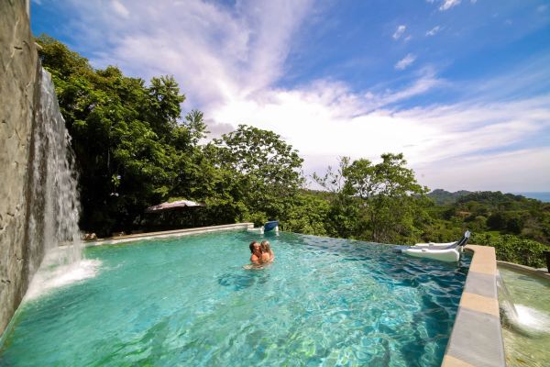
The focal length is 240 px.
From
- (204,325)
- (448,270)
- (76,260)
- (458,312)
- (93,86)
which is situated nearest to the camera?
(458,312)

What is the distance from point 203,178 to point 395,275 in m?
11.8

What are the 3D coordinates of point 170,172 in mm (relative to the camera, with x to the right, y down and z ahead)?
(-6089, -665, 13805)

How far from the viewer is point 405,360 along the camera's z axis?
124 inches

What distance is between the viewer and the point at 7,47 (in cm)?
298

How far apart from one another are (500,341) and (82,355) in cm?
518

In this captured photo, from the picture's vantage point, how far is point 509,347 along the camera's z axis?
11.1 feet

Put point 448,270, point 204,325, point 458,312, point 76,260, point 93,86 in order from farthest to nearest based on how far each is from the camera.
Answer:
point 93,86 > point 76,260 > point 448,270 > point 204,325 > point 458,312

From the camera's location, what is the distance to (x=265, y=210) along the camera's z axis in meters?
17.1

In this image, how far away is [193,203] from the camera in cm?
1316

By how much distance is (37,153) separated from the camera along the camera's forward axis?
4.85 metres

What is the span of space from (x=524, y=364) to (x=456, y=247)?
16.3 feet

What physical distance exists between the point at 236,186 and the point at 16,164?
12845 mm

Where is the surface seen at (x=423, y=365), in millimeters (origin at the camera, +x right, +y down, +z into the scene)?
(1893, 2312, 3023)

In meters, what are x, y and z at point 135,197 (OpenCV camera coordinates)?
(-7.46, 0.76, 12.70)

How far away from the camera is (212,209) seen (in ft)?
50.6

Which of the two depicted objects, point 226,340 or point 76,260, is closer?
point 226,340

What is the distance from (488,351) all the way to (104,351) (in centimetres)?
473

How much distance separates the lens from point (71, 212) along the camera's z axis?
34.5 feet

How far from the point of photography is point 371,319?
4242 millimetres

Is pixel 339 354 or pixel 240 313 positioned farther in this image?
pixel 240 313

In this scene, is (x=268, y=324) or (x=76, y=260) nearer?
(x=268, y=324)

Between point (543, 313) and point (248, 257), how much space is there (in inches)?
290
